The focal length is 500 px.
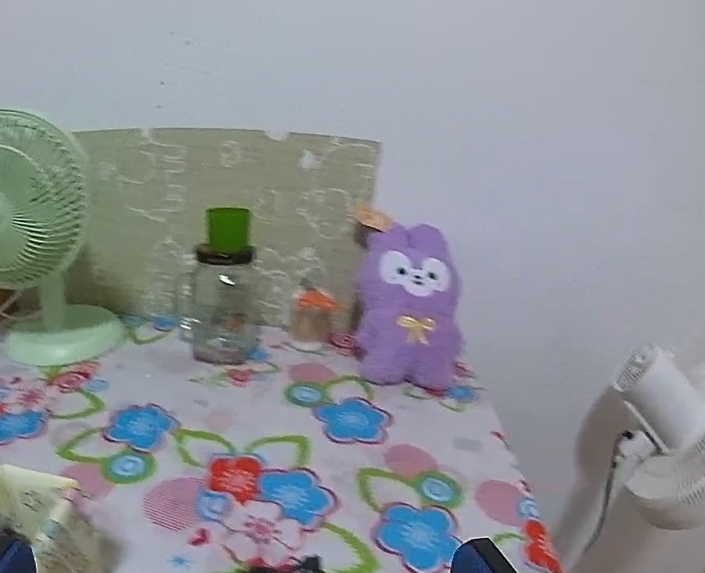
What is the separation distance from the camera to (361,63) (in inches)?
24.99

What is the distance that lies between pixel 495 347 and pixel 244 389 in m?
0.41

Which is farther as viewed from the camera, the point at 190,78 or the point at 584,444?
the point at 584,444

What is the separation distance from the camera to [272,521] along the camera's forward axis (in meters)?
0.35

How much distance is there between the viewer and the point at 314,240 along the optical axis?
2.304 ft

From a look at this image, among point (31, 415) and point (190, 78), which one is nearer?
point (31, 415)

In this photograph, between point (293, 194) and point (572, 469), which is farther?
point (572, 469)

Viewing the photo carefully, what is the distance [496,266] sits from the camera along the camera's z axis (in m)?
0.73

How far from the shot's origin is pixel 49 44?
57.9 centimetres

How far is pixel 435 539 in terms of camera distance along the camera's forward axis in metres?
0.36

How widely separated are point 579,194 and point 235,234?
50.4cm

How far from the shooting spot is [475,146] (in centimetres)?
67.6

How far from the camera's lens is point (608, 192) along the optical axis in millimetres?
701

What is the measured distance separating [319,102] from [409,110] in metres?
0.12

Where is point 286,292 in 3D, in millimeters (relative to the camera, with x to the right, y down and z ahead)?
(-94, 9, 721)

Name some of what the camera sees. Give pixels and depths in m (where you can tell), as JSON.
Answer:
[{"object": "green lid", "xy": [228, 230], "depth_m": 0.560}, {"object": "white floor fan", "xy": [687, 436]}, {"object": "small jar", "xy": [312, 317], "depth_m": 0.645}, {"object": "purple plush rabbit", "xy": [410, 305], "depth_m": 0.605}, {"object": "green desk fan", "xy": [18, 232], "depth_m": 0.443}]

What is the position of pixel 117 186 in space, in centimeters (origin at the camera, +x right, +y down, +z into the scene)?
(-32.4, -15.6, 65.6)

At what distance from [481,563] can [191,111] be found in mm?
665
